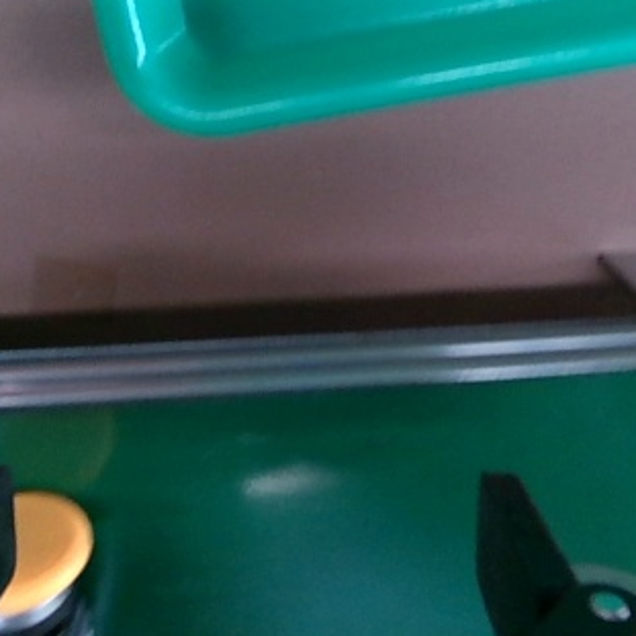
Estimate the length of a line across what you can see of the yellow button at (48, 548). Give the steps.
Actual size: about 3.1 cm
Edge pixels: (37, 609), (59, 496)
Size in pixels = sqrt((59 - 37)^2 + (609 - 496)^2) = 115 px
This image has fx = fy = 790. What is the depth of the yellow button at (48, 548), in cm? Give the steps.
Depth = focal length * actual size / size in pixels = 790 * 3.1 / 115 = 21.3 cm
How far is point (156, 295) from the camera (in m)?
0.282
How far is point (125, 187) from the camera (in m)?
0.268
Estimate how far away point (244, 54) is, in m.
0.250
